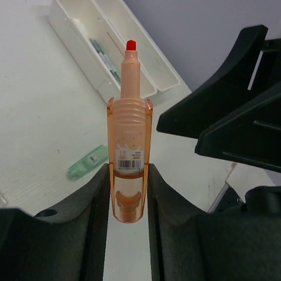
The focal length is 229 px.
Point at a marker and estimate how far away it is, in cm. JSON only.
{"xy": [129, 153], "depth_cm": 13.2}
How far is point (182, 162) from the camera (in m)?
0.517
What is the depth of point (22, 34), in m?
0.422
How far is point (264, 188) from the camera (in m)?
0.410
